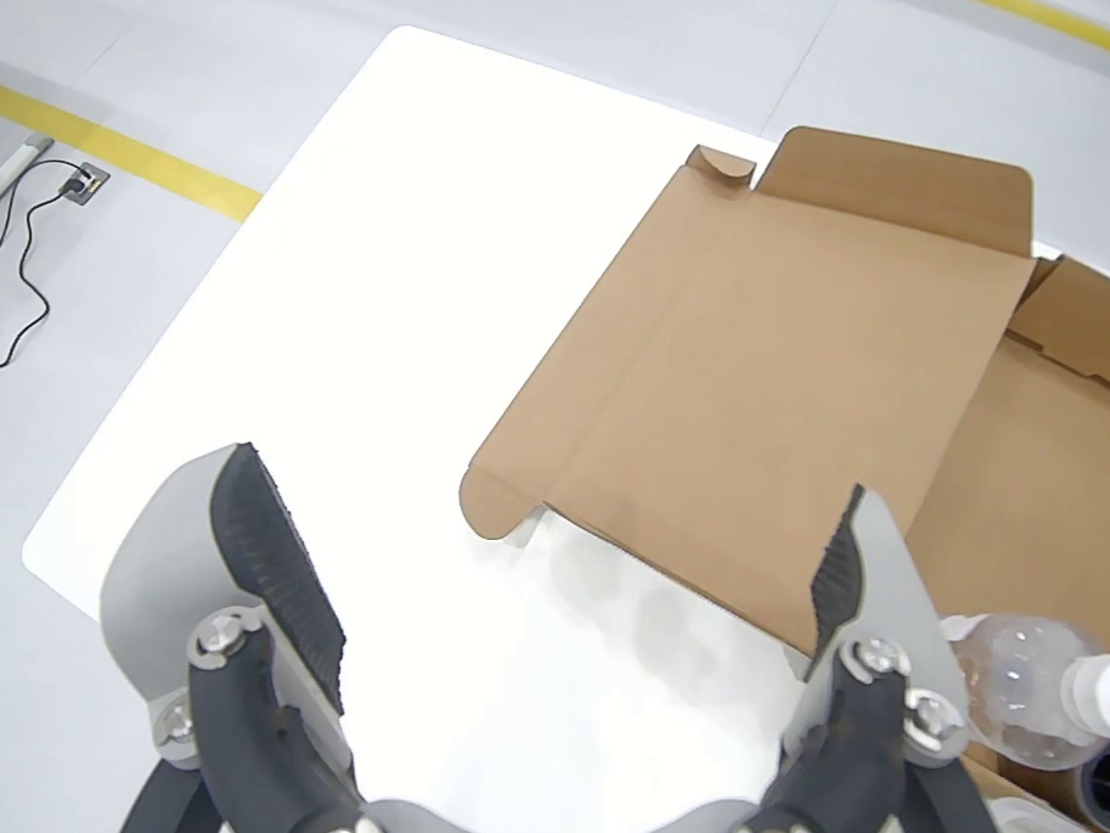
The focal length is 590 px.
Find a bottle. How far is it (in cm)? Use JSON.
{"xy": [1049, 698], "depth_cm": 22.3}
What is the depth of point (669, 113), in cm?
50.1
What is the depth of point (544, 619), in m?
0.40
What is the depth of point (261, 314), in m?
0.48
